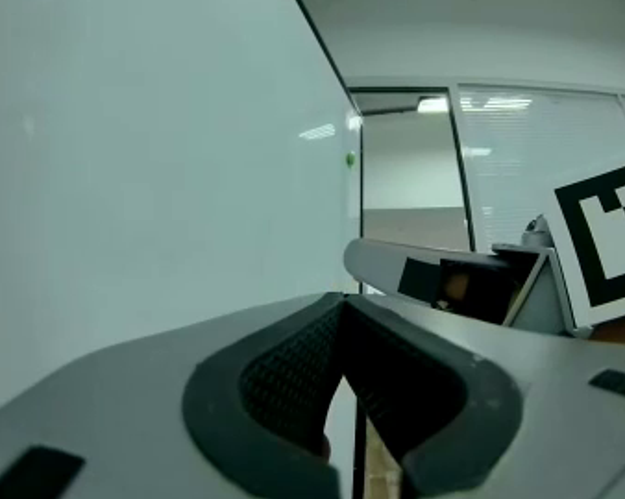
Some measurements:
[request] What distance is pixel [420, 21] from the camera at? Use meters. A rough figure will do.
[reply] The camera is 1.29 meters from pixel [420, 21].
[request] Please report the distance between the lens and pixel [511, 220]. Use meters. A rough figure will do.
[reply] 1.15 meters.
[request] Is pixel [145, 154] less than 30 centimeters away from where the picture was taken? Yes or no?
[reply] yes
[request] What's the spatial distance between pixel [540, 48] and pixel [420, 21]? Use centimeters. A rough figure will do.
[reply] About 87 centimeters, straight-line.
